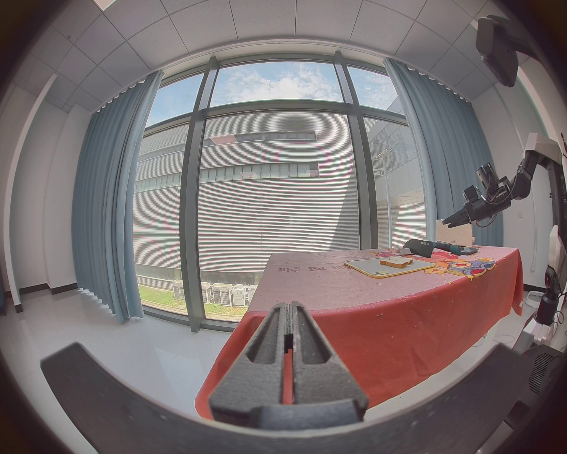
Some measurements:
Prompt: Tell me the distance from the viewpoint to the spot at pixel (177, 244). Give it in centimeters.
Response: Roughly 118.0cm.

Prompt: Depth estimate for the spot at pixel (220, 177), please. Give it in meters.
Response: Roughly 1.215m.

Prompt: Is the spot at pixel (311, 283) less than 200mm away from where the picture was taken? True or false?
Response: False.

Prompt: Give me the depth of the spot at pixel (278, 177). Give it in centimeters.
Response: Roughly 120.6cm.

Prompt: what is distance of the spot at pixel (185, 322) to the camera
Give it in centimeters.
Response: Roughly 113.2cm.

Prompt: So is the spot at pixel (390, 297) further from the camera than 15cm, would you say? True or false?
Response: True.

